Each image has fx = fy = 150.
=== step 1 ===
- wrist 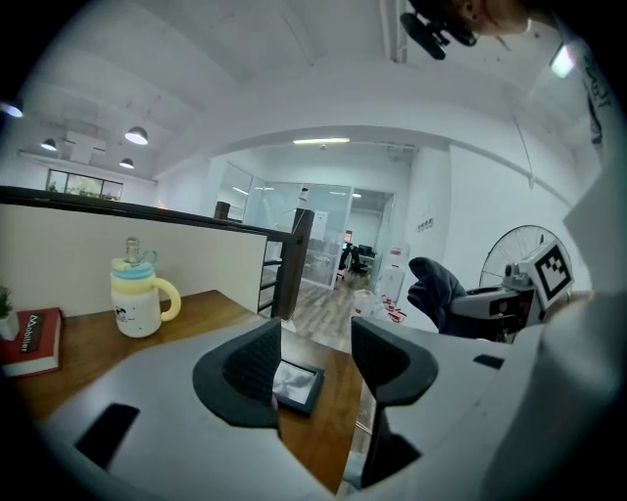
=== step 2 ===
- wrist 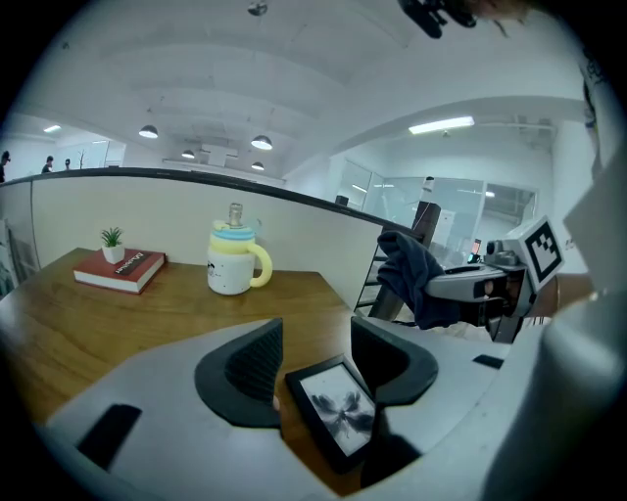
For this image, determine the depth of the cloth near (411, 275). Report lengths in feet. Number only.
0.6
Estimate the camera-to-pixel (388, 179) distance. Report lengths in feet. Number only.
11.8
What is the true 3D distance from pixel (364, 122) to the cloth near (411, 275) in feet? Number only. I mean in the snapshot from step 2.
7.7
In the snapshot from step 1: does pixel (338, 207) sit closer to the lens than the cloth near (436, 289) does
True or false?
false
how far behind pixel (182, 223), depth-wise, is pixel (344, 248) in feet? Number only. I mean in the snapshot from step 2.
0.9
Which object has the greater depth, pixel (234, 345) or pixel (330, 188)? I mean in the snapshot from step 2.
pixel (330, 188)
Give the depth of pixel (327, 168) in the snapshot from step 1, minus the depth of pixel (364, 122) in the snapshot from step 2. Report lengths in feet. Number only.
5.5
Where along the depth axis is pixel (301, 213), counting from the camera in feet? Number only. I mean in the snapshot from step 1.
4.6
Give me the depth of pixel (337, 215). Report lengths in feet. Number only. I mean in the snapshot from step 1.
10.9
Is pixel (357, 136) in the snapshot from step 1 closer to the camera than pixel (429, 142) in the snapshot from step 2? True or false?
true
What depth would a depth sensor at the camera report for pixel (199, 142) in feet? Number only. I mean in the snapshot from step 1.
7.0
